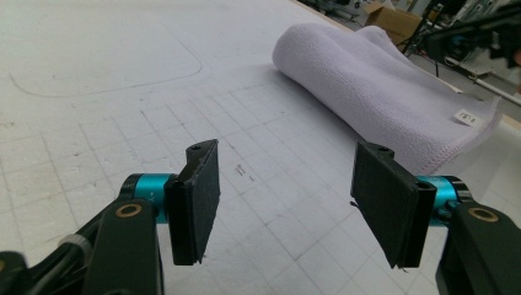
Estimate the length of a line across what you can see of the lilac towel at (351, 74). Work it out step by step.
True span ≈ 18.5 cm
Edge pixels: (283, 34), (472, 145)
Span in the image = √((472 − 283)² + (145 − 34)²) = 219 px
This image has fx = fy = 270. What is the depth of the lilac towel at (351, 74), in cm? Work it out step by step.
Distance = focal length × true span ÷ span in the image = 270 × 18.5 ÷ 219 = 22.8 cm
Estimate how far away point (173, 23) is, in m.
0.317
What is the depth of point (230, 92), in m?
0.239
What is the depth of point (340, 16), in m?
3.267
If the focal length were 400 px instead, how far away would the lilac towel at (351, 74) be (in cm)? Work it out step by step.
Distance = focal length × true span ÷ span in the image = 400 × 18.5 ÷ 219 = 33.8 cm
